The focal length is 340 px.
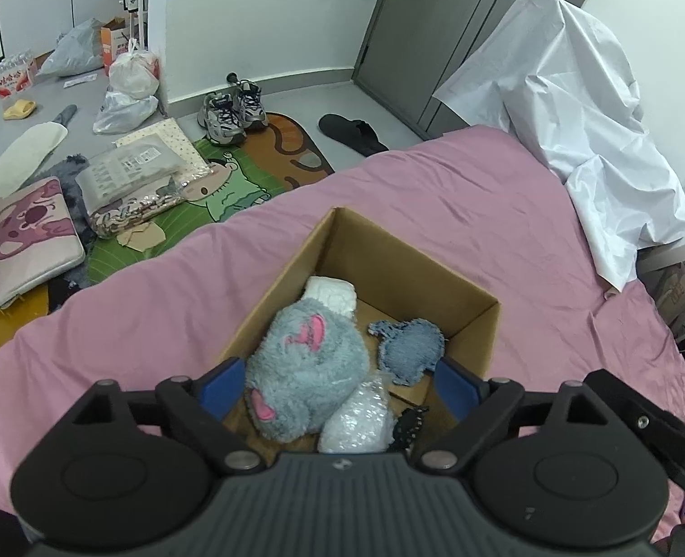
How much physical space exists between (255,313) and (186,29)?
1.096 m

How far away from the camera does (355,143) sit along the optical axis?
43.64 inches

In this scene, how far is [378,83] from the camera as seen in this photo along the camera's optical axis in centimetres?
134.1

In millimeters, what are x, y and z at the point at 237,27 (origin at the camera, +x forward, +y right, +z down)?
(880, -358, -862)

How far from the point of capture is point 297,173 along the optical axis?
99.9cm

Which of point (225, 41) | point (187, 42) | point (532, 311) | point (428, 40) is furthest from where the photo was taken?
point (428, 40)

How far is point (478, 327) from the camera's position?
25.0 cm

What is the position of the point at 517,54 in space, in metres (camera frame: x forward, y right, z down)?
(0.544, 0.384, -0.490)

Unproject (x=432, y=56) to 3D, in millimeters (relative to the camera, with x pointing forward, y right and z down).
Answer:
(1073, 351, -866)

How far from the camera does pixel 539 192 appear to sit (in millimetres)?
503

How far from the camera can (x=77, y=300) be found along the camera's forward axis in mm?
236

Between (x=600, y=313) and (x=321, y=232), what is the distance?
42.8 centimetres

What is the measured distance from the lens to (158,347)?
0.241 metres

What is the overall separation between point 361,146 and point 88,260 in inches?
36.35

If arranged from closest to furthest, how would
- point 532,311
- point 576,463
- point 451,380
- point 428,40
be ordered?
point 576,463 < point 451,380 < point 532,311 < point 428,40

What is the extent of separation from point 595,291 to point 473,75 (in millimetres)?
554

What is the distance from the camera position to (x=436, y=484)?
52 millimetres

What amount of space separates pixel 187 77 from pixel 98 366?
110.7 cm

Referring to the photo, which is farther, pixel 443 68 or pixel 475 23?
pixel 443 68

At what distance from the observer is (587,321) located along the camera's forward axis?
0.380 metres

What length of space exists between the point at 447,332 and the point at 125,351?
0.909 ft

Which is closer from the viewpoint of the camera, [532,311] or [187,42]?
[532,311]

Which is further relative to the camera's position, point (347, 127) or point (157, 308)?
point (347, 127)
